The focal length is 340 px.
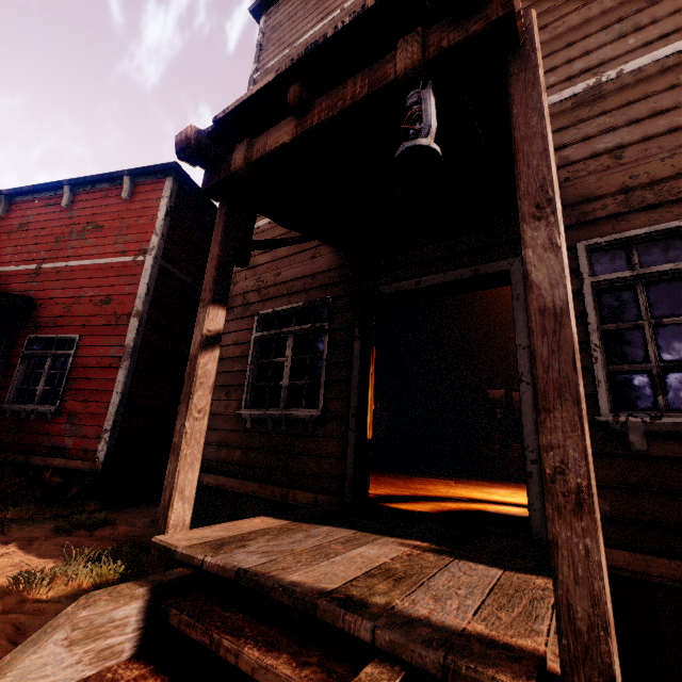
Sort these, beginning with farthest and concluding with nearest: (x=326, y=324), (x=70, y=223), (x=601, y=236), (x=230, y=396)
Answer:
(x=70, y=223)
(x=230, y=396)
(x=326, y=324)
(x=601, y=236)

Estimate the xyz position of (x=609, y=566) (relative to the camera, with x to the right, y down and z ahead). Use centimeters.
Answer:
(176, 148, 224)

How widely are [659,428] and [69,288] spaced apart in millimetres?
9598

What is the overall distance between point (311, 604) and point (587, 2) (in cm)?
565

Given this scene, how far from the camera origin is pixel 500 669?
3.34ft

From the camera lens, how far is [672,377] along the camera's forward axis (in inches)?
324

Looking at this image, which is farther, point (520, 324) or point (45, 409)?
point (45, 409)

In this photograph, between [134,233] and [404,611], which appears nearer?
[404,611]

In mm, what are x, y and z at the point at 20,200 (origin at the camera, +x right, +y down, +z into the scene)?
(-8165, -3573, 8695)

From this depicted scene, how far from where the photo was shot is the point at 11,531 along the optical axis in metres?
4.20

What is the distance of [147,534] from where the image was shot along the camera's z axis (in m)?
4.40

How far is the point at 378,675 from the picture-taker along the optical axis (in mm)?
1061

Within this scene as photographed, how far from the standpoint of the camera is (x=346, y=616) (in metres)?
1.26

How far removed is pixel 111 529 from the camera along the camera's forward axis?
14.9ft

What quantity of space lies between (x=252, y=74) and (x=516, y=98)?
804cm

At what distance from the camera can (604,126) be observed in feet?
10.1

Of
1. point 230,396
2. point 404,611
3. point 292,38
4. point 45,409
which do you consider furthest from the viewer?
point 292,38

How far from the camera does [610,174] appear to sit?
9.66 ft

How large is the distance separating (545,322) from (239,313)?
190 inches

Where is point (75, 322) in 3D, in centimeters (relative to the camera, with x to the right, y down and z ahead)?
(-546, -38, 701)

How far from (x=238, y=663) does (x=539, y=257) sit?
190cm

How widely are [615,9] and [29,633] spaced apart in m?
7.13

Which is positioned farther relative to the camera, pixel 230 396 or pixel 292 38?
pixel 292 38
